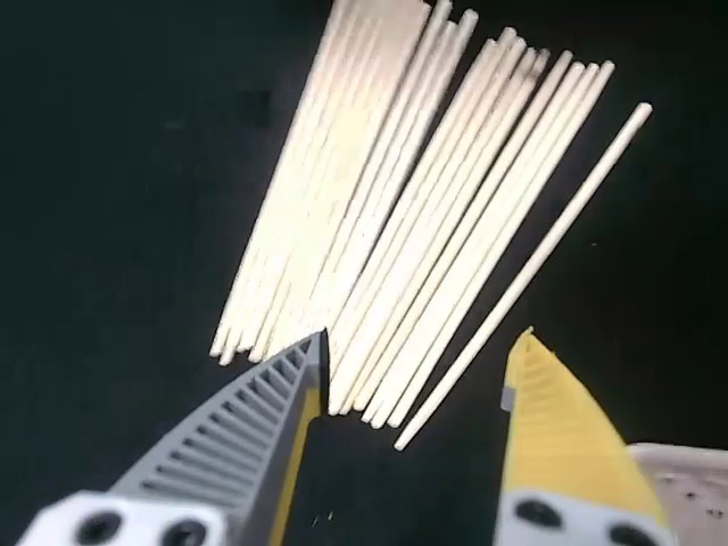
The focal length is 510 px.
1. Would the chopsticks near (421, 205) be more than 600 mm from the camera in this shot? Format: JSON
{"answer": false}
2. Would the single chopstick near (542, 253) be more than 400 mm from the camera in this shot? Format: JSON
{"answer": false}
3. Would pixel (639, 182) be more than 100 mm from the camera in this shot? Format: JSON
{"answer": true}
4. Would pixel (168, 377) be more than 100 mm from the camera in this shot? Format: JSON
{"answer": true}
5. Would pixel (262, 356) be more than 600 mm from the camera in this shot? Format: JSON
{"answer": false}
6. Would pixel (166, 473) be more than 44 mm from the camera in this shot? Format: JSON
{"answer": true}
